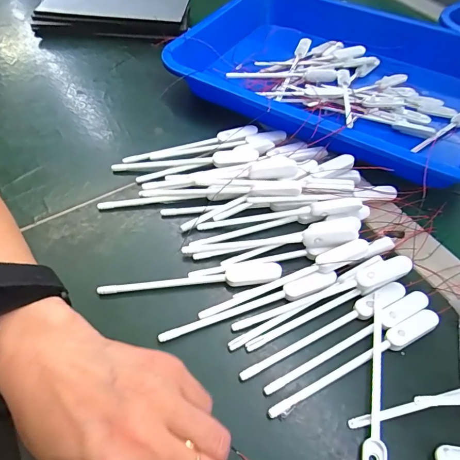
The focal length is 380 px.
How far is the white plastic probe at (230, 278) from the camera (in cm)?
30.3
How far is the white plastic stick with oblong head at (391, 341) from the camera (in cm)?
26.8
